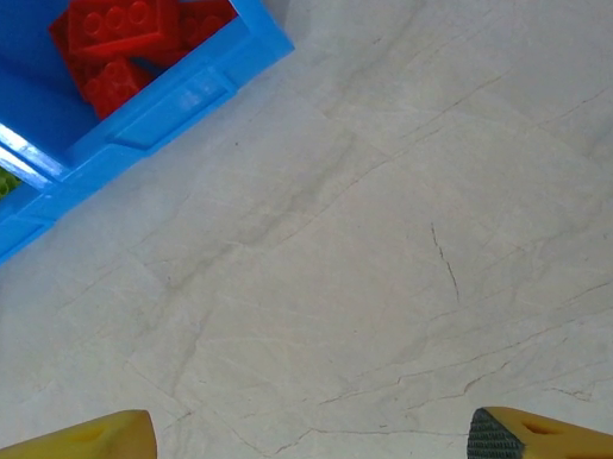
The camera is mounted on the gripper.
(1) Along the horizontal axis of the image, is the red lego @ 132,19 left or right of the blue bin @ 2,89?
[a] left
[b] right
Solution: b
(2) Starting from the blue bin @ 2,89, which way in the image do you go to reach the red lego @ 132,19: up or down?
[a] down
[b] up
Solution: b
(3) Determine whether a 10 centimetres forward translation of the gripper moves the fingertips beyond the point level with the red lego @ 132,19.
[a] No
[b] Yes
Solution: a
